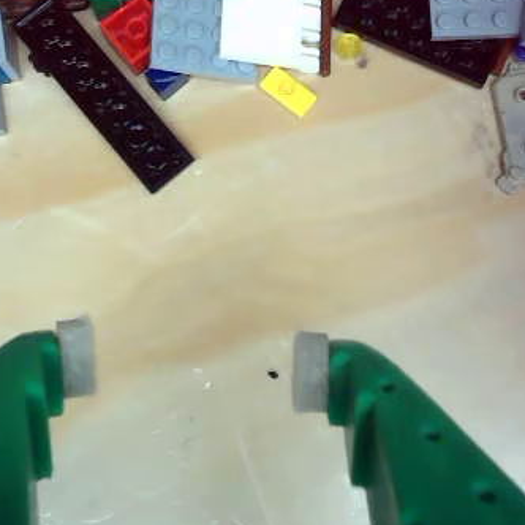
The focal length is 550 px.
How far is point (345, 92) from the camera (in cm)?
20.7
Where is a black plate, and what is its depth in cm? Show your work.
Position in the image: (105, 95)
Edges: (80, 110), (122, 74)
Span in pixels = sqrt((122 - 80)^2 + (110 - 74)^2) = 55 px
Physical span ≈ 2.0 cm
Depth = focal length * physical span / span in pixels = 550 * 2.0 / 55 = 20.0 cm
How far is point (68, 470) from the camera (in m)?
0.185
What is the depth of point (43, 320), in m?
0.192
